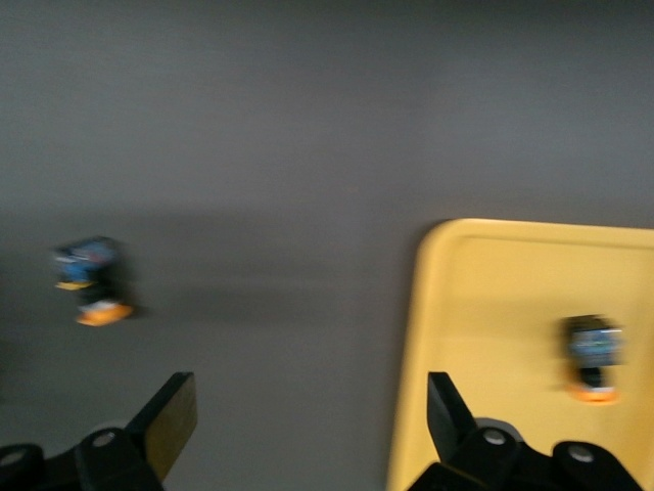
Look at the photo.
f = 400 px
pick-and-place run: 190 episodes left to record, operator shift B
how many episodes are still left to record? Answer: There are 190 episodes left to record.
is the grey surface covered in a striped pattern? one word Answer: No
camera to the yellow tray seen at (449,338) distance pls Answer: Approximately 39.0 centimeters.
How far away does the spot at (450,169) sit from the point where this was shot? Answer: Approximately 35.0 centimeters.
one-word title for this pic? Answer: Robotics
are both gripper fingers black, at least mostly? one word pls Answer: Yes
